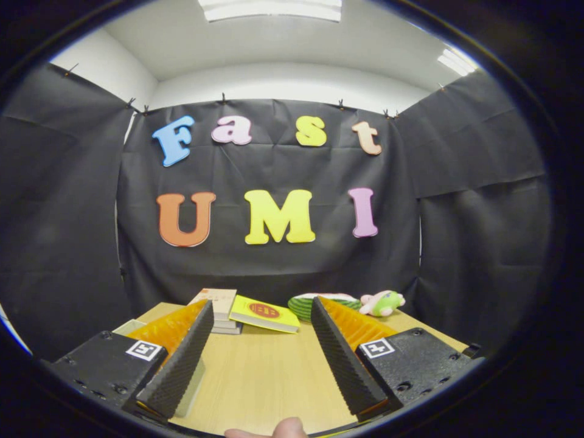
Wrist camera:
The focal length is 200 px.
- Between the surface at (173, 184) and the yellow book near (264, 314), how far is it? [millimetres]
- 934 millimeters.
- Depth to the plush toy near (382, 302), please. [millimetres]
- 706 millimeters.
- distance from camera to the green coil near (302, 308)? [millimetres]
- 741 millimeters.
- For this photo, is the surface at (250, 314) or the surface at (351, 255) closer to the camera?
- The surface at (250, 314).
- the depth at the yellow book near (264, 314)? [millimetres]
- 656 millimeters.
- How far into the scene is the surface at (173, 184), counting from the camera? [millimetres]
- 987 millimeters.
